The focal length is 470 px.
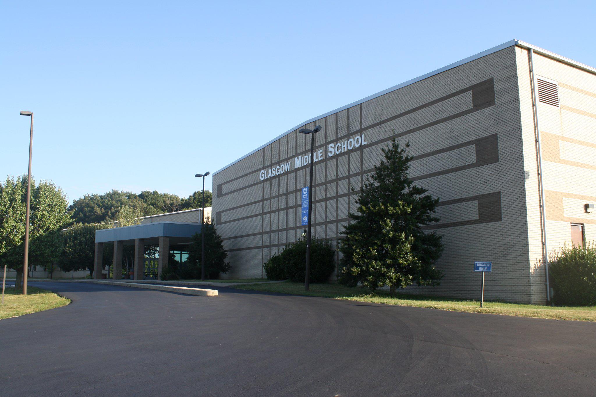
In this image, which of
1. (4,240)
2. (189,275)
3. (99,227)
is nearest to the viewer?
(4,240)

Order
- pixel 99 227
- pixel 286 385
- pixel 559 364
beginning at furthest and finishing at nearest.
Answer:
pixel 99 227 > pixel 559 364 > pixel 286 385

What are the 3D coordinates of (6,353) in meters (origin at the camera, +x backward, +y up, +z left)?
(-8.70, -2.86, 5.37)

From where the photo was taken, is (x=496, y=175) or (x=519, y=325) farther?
(x=496, y=175)

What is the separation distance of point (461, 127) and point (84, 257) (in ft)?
192

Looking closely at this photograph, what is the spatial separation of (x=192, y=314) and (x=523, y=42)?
1966 cm

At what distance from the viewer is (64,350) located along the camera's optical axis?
895 cm

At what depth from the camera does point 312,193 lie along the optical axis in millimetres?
36938

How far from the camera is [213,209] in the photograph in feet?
175

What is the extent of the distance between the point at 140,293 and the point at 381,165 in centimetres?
1455

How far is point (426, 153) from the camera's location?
27.0m

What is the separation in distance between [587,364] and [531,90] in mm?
18563

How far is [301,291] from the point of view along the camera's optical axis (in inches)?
1067

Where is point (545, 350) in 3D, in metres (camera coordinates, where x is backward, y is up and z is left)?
(-8.55, -2.77, -4.48)

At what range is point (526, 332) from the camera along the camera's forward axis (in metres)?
10.9

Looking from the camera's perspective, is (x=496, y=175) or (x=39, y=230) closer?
(x=496, y=175)

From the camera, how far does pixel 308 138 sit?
38.2 m

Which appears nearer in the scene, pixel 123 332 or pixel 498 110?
pixel 123 332

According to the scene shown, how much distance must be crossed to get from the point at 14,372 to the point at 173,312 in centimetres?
866

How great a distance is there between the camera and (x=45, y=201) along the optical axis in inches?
1242

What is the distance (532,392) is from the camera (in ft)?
19.1

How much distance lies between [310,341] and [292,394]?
3.75 meters

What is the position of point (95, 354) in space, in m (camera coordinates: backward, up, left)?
(-8.45, -2.81, 3.64)
